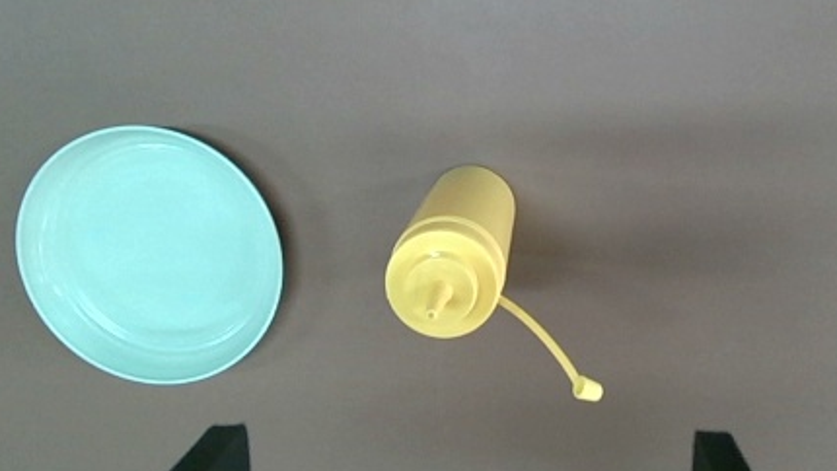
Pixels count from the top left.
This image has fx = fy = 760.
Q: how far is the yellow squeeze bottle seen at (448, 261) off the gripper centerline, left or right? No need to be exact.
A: 3 centimeters left.
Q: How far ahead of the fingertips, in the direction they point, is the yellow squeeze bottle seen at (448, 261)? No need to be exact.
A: 23 centimeters.
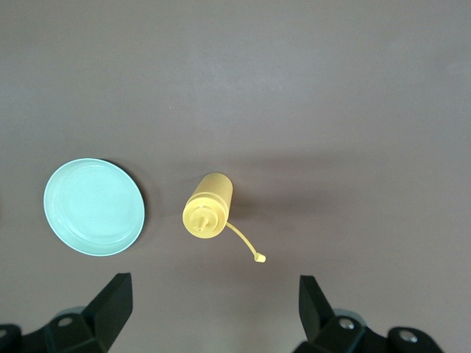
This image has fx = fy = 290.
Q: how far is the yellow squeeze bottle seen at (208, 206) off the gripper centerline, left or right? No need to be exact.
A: 3 centimeters left.
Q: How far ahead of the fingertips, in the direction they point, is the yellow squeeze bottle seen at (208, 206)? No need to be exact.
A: 23 centimeters.
